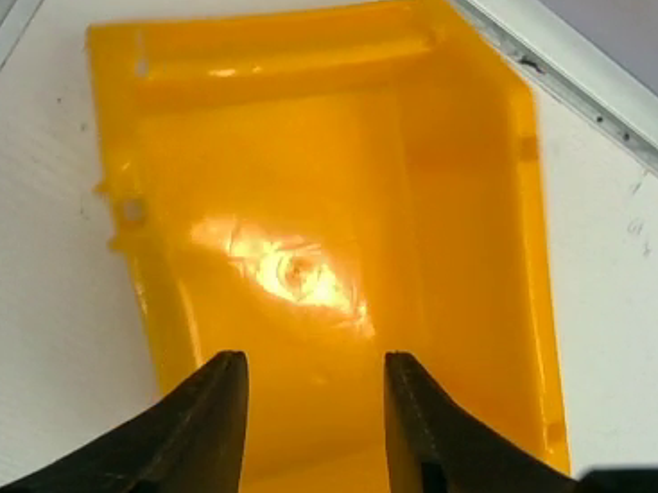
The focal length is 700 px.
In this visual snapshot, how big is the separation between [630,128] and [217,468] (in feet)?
0.90

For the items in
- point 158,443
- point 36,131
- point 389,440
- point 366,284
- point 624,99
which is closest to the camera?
point 158,443

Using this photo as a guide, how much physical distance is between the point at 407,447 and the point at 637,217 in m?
0.26

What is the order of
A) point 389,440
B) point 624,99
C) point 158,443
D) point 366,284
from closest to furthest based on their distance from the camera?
1. point 158,443
2. point 389,440
3. point 366,284
4. point 624,99

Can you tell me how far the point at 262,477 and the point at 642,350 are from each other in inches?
7.29

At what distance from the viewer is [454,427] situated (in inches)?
3.80

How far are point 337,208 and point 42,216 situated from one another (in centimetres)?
10.5

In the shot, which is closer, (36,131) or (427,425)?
(427,425)

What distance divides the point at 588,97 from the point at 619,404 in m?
0.14

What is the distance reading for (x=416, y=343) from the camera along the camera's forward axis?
27.7cm

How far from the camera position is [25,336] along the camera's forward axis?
242 millimetres

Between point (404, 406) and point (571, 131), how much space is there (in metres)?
0.23

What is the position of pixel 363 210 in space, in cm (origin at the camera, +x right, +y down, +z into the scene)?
(1.3, -1.3, 26.9)

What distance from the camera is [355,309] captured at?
27.0 centimetres

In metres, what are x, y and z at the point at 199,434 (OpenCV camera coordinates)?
(-0.018, 0.026, 0.097)

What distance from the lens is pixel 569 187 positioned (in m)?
0.30

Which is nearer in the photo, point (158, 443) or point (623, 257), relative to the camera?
point (158, 443)

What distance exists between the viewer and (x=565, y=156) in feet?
1.00

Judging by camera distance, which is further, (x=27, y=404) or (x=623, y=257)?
(x=623, y=257)

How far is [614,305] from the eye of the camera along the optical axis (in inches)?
12.33

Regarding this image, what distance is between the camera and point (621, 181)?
31.2 cm

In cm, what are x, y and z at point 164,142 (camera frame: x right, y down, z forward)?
(-5.7, -3.6, 24.6)

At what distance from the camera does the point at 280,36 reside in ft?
0.78
